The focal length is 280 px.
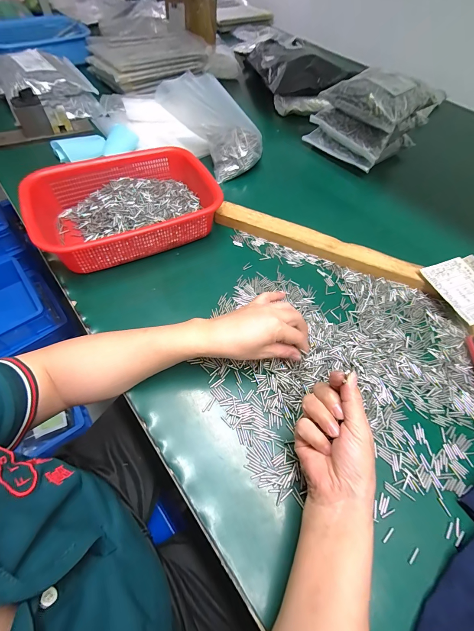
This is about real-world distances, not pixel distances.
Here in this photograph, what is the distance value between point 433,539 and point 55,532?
0.350m

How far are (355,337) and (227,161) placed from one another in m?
0.443

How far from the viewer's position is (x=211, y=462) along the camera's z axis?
0.311m

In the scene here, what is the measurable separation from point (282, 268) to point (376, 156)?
0.368m

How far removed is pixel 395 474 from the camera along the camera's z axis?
1.026 feet

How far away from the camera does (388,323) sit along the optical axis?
1.372 ft

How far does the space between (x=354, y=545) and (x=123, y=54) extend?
1.117 metres

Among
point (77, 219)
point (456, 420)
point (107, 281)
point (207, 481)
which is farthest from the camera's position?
point (77, 219)

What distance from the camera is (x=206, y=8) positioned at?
847 millimetres

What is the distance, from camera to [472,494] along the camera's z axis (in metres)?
0.298

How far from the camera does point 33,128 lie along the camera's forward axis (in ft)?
2.025

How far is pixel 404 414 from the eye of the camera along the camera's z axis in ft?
1.145

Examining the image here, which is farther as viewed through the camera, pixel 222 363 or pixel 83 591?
pixel 222 363

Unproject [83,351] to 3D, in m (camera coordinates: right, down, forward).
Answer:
(-0.170, 0.040, 0.307)

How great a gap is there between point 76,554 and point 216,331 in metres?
0.210

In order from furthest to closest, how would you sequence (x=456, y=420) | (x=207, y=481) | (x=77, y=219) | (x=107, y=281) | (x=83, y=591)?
1. (x=77, y=219)
2. (x=107, y=281)
3. (x=456, y=420)
4. (x=207, y=481)
5. (x=83, y=591)

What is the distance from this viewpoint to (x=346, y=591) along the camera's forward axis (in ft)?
0.697

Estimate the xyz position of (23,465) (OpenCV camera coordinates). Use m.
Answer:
(-0.177, 0.124, 0.229)

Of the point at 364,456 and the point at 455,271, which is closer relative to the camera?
the point at 364,456

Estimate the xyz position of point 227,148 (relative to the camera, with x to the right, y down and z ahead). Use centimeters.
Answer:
(-1.9, -34.2, 56.5)

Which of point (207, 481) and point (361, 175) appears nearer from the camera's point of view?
point (207, 481)

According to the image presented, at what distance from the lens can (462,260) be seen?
0.459 metres

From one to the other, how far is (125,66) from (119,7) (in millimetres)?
618
